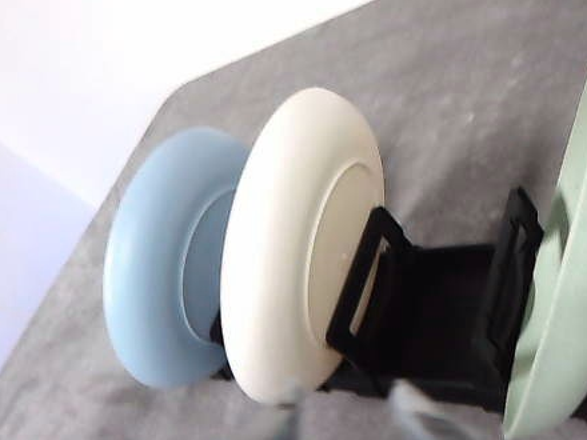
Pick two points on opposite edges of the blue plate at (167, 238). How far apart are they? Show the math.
Physical span ≈ 17.6 cm
Edge pixels: (156, 385), (184, 131)
Apparent span = sqrt((184 - 156)^2 + (385 - 131)^2) = 256 px
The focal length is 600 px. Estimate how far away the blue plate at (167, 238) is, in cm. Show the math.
Depth = focal length * physical span / apparent span = 600 * 17.6 / 256 = 41.2 cm
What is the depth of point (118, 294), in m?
0.373
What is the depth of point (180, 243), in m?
0.393
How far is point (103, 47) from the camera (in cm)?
97.1
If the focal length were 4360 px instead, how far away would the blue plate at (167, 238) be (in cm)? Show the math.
Depth = focal length * physical span / apparent span = 4360 * 17.6 / 256 = 299.8 cm
